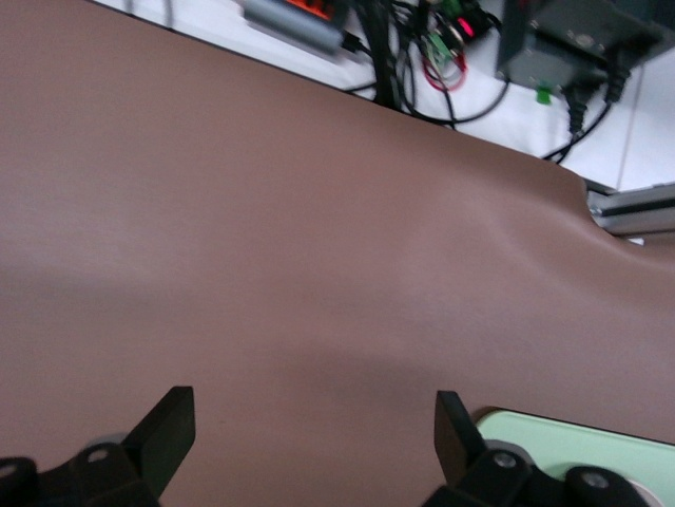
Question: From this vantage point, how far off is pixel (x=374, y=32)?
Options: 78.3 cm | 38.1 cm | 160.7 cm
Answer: 38.1 cm

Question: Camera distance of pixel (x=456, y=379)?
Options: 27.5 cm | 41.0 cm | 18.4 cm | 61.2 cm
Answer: 41.0 cm

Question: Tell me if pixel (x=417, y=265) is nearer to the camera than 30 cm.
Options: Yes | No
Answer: No

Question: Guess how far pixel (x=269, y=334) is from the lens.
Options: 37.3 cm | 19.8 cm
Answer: 37.3 cm

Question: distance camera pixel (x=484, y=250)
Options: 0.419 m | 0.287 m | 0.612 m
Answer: 0.419 m

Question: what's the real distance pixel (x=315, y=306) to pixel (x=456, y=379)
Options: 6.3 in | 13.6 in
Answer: 6.3 in

